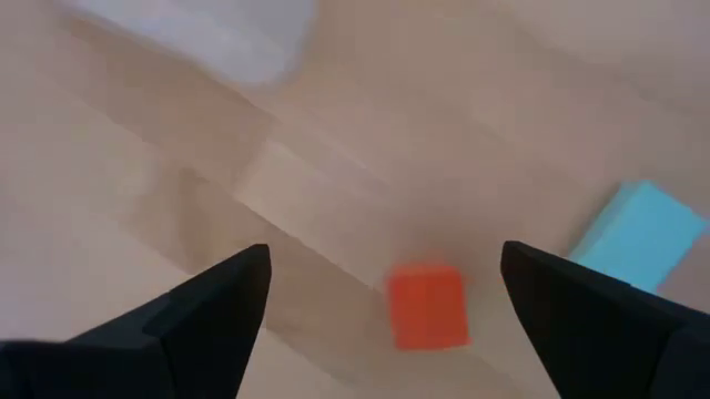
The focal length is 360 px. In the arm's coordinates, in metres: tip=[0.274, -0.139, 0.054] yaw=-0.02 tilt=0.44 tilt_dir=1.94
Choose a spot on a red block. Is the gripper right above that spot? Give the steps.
Red block: pixel (425, 286)
Where the gripper would land: (398, 240)
Gap right in the image ≈ 0.012 m
Gap up in the image ≈ -0.021 m
Image right, in the arm's axes = (cos(yaw), sin(yaw)) = (cos(-0.02), sin(-0.02)) = (1.000, -0.020)
Image up, in the arm's axes = (-sin(yaw), cos(yaw)) = (0.020, 1.000)
Move = gap right × image right + gap up × image up = 0.012 × (1.000, -0.020) + (-0.021) × (0.020, 1.000) = (0.012, -0.021) m
Target = tip + move = (0.274, -0.139) + (0.012, -0.021) = (0.286, -0.160) m
Distance to move = √(0.012² + (-0.021)²) = 0.024 m
Lined up (within 0.02 m)? 0.024 ≥ 0.02, so no
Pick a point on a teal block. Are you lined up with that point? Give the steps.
Teal block: pixel (647, 228)
Where the gripper would land: (398, 240)
Gap right in the image ≈ 0.101 m
Gap up in the image ≈ 0.007 m
Image right, in the arm's axes = (cos(yaw), sin(yaw)) = (cos(-0.02), sin(-0.02)) = (1.000, -0.020)
Image up, in the arm's axes = (-sin(yaw), cos(yaw)) = (0.020, 1.000)
Move = gap right × image right + gap up × image up = 0.101 × (1.000, -0.020) + 0.007 × (0.020, 1.000) = (0.101, 0.005) m
Target = tip + move = (0.274, -0.139) + (0.101, 0.005) = (0.375, -0.134) m
Distance to move = √(0.101² + 0.005²) = 0.101 m
Lined up (within 0.02 m)? 0.101 ≥ 0.02, so no
